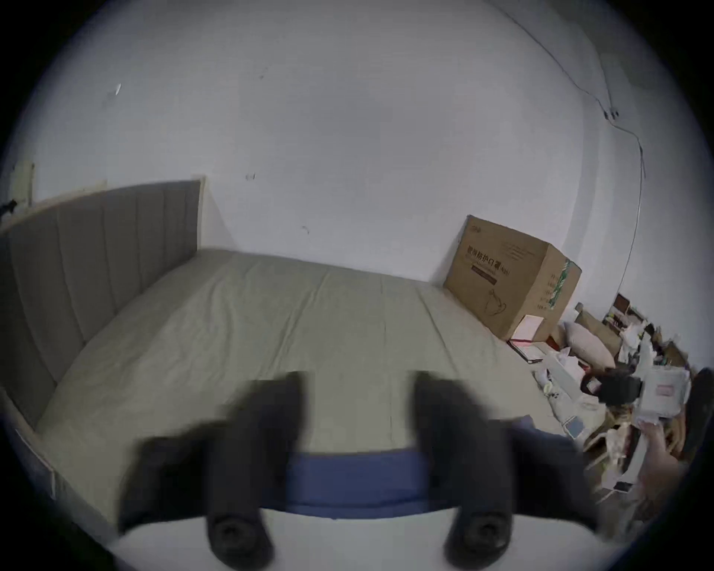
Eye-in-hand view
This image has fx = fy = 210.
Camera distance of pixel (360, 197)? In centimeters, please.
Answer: Close to 101.7 centimeters.
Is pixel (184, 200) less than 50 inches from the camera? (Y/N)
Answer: Y
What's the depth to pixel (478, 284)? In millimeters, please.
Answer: That's 1043 millimeters.
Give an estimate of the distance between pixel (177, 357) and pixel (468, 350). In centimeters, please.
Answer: I get 87.8 centimeters.
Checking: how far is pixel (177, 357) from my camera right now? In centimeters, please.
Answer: It's about 34.4 centimeters away.
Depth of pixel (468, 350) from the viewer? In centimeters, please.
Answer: Maybe 68.0 centimeters.
